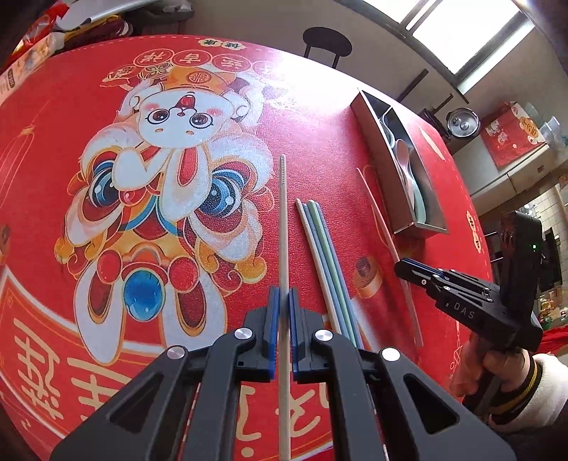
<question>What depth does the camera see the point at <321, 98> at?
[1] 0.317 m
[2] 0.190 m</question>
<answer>1</answer>
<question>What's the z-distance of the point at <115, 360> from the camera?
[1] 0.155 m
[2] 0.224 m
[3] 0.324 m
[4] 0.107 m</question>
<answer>4</answer>
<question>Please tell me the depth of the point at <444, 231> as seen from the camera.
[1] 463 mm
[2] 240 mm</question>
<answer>2</answer>
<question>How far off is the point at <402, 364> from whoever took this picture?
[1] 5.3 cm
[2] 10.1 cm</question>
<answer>1</answer>
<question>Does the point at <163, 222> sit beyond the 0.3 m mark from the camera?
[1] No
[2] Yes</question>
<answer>1</answer>
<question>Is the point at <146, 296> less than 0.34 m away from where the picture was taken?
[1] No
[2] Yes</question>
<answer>2</answer>
